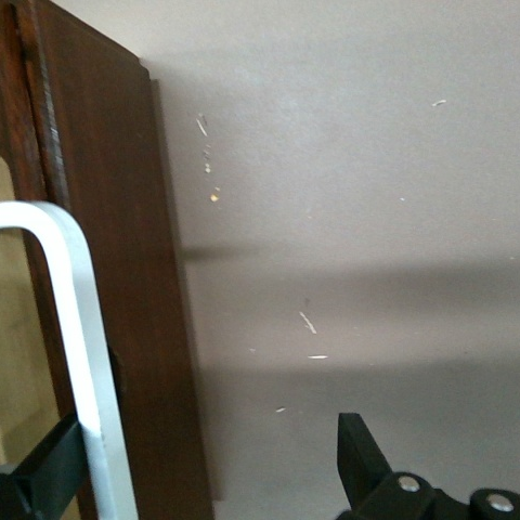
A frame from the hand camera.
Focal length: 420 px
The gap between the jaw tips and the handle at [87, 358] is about 6 centimeters.
